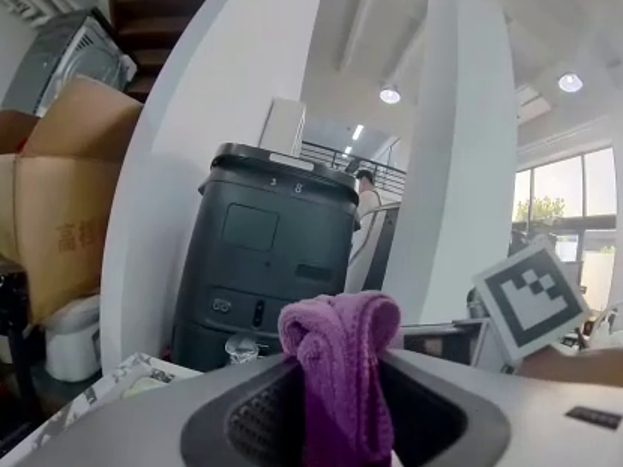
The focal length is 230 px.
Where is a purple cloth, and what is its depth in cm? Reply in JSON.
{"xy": [337, 338], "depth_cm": 9.1}
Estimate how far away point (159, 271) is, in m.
0.70
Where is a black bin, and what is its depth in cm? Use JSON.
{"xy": [269, 244], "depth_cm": 66.8}
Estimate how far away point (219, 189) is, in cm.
64.5
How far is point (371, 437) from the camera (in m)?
0.08
